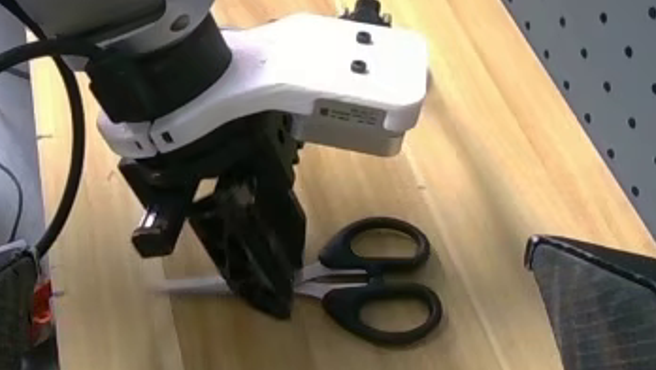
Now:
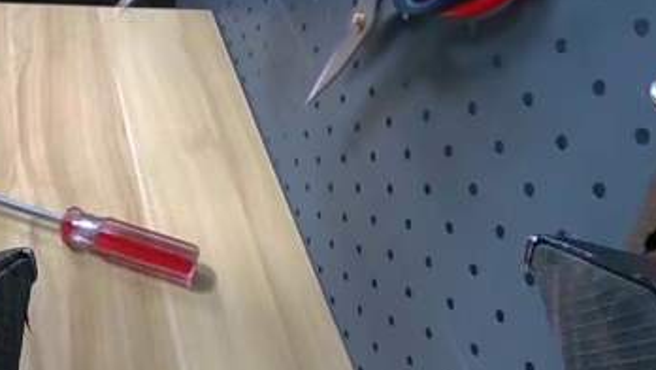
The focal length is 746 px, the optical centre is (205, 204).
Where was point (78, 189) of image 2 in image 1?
[268, 4]
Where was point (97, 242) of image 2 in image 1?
hidden
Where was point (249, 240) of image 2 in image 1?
[460, 34]
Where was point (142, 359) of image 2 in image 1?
[370, 164]
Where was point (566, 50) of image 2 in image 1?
out of view
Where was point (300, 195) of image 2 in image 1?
out of view
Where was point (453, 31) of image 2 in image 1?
out of view
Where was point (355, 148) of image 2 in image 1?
out of view
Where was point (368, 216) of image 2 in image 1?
out of view
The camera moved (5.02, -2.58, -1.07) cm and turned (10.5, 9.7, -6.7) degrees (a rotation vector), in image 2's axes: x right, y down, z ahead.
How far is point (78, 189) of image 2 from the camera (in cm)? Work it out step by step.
In image 1: (268, 4)
Lens distortion: small
Corrected for the turn = (268, 4) rotated by (-10.5, -9.7, 6.7) degrees = (156, 147)
Parallax in x = 156 − 78 = 78 px
Pixels from centre = 156 − 205 = -49 px
Depth = (focal length × move right − pixels from centre × move ahead) ÷ parallax = (746 × 5.02 − (-49) × (-1.07)) ÷ 78 = (3744.92 − 52.43) ÷ 78 = 3692.49 ÷ 78 = 47.3 cm
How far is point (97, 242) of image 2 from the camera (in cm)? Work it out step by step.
In image 1: hidden, so can't triangulate
Depth by eye ≈ 43.4 cm
